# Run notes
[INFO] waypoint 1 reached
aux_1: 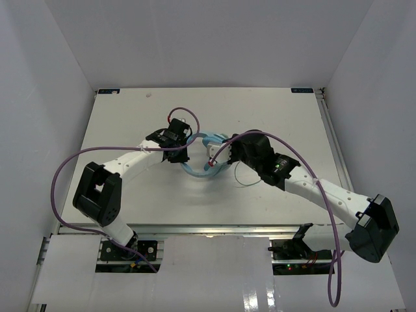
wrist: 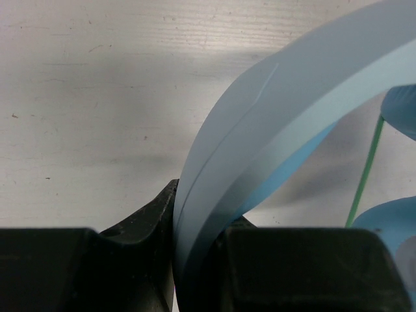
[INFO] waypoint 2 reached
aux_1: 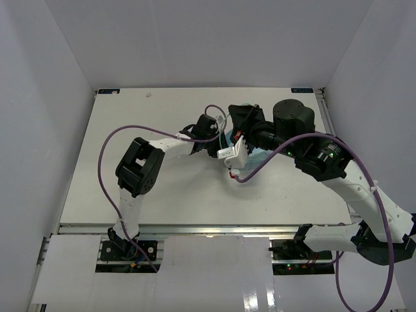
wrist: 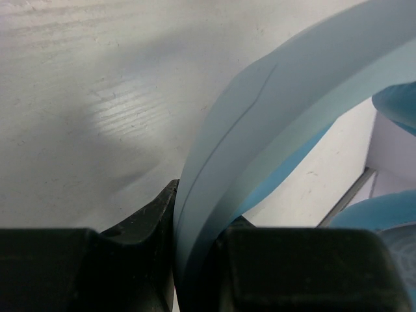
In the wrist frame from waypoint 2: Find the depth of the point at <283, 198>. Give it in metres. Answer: 0.315 m
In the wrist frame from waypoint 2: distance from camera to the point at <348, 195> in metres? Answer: 0.518 m
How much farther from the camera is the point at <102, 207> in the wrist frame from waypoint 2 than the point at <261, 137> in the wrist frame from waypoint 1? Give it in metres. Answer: 0.086 m
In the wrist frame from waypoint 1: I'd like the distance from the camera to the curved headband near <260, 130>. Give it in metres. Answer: 0.064 m
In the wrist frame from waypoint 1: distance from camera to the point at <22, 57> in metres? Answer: 0.172 m
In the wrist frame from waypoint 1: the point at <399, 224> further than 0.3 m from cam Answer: Nope
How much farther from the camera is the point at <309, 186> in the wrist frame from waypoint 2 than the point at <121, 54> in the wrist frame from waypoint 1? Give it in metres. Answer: 0.185 m
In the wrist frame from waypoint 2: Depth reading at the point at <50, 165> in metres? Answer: 0.123 m
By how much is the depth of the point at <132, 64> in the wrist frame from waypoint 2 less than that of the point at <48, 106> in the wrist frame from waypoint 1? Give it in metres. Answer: 0.051 m
